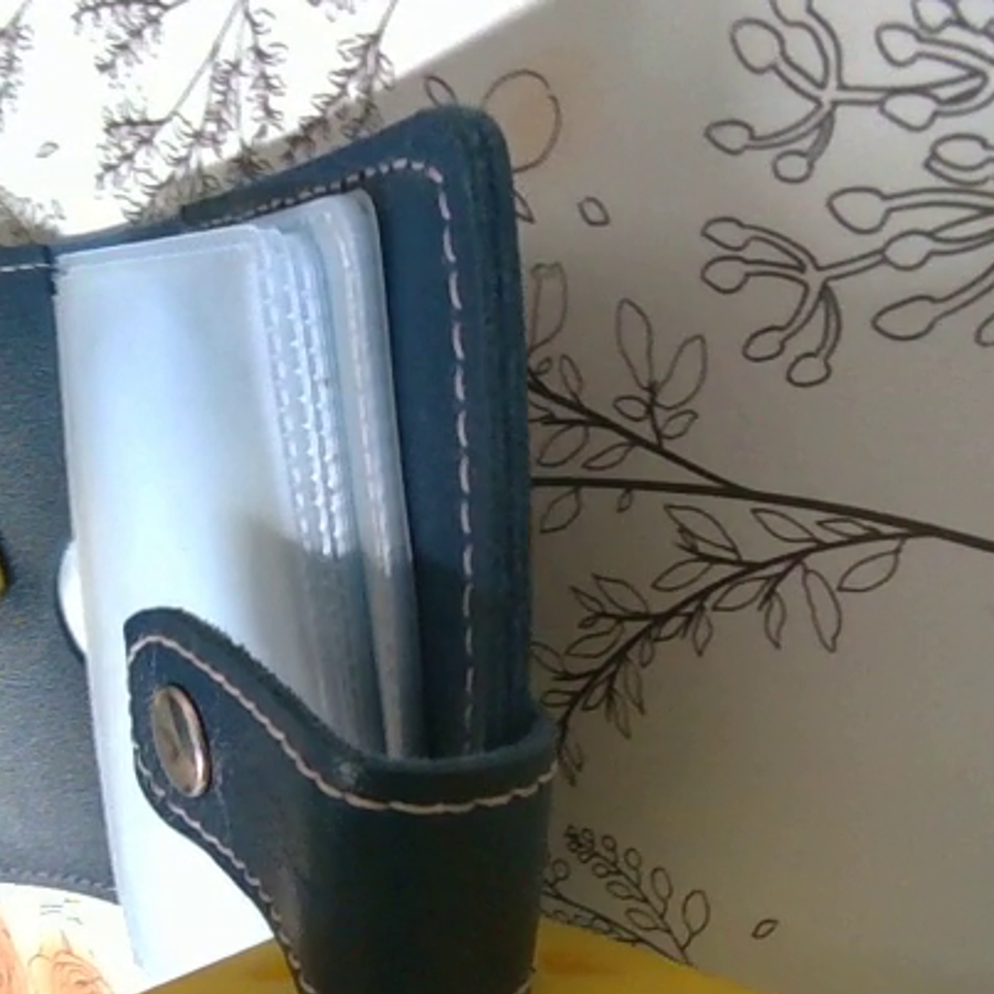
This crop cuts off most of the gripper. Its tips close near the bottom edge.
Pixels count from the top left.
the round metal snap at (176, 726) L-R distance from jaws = Left 21 mm
